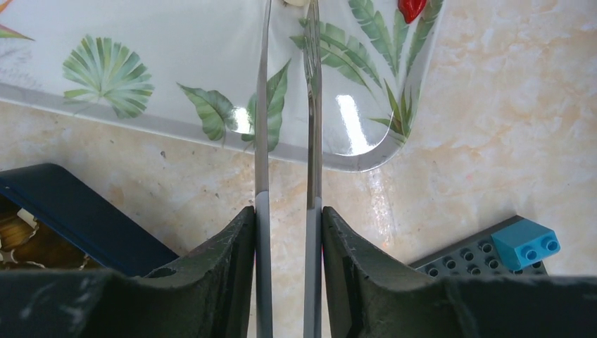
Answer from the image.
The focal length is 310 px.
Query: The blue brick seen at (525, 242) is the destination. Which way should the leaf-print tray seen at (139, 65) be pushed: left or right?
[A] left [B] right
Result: B
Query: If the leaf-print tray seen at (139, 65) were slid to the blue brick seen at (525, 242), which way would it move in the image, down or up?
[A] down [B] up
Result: A
